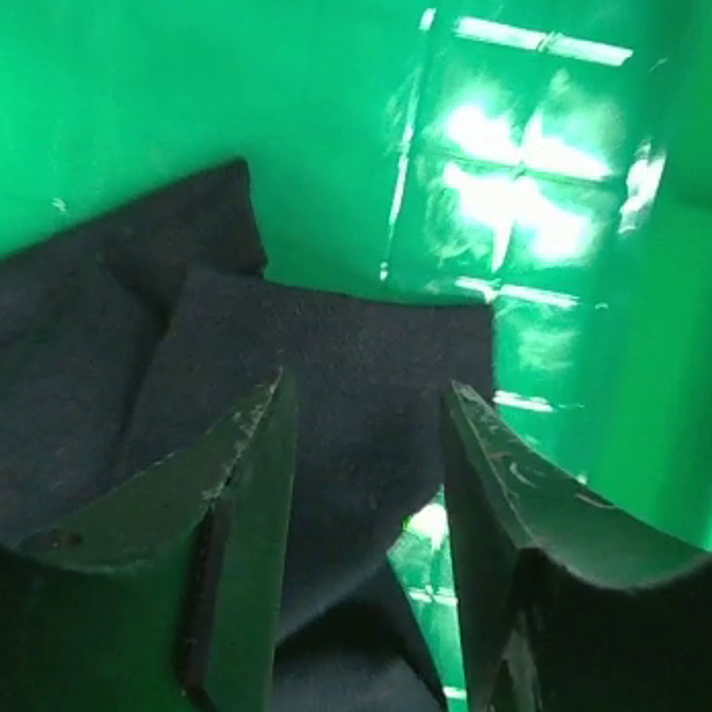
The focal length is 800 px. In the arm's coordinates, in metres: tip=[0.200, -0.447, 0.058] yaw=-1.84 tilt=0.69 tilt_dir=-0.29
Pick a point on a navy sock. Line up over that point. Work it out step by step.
Navy sock: at (320, 389)
Spot straight below the gripper: (370, 358)
Gap right in the picture ≈ -0.011 m
Gap up in the picture ≈ -0.007 m
Picture right, in the arm's axes = (cos(yaw), sin(yaw)) = (cos(-1.84), sin(-1.84)) = (-0.266, -0.964)
Picture up, in the arm's axes = (-sin(yaw), cos(yaw)) = (0.964, -0.266)
Move = gap right · picture right + gap up · picture up = -0.011 · (-0.266, -0.964) + (-0.007) · (0.964, -0.266) = (-0.004, 0.012) m
Goal = tip + move = (0.200, -0.447) + (-0.004, 0.012) = (0.196, -0.435) m
Length of the move = √((-0.004)² + 0.012²) = 0.013 m
Lined up before the move (within 0.02 m)? 0.013 < 0.02, so yes
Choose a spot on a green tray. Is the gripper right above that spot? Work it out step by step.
Green tray: at (33, 1)
Spot straight below the gripper: (370, 358)
Gap right in the picture ≈ -0.075 m
Gap up in the picture ≈ 0.077 m
Picture right, in the arm's axes = (cos(yaw), sin(yaw)) = (cos(-1.84), sin(-1.84)) = (-0.266, -0.964)
Picture up, in the arm's axes = (-sin(yaw), cos(yaw)) = (0.964, -0.266)
Move = gap right · picture right + gap up · picture up = -0.075 · (-0.266, -0.964) + 0.077 · (0.964, -0.266) = (0.094, 0.052) m
Goal = tip + move = (0.200, -0.447) + (0.094, 0.052) = (0.294, -0.395) m
Length of the move = √(0.094² + 0.052²) = 0.107 m
Lined up (within 0.02 m)? 0.107 ≥ 0.02, so no
